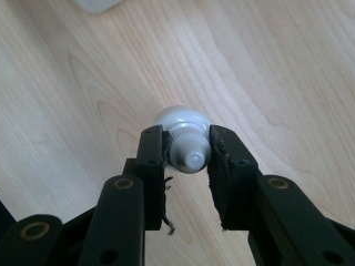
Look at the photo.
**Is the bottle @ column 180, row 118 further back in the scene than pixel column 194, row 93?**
no

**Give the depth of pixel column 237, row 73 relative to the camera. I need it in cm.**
20.9 cm

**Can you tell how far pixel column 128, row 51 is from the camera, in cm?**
20.0 cm

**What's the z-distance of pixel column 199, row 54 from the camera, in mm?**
205 mm

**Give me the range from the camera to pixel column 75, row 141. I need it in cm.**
20.8 cm

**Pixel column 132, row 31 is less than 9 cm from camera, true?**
no

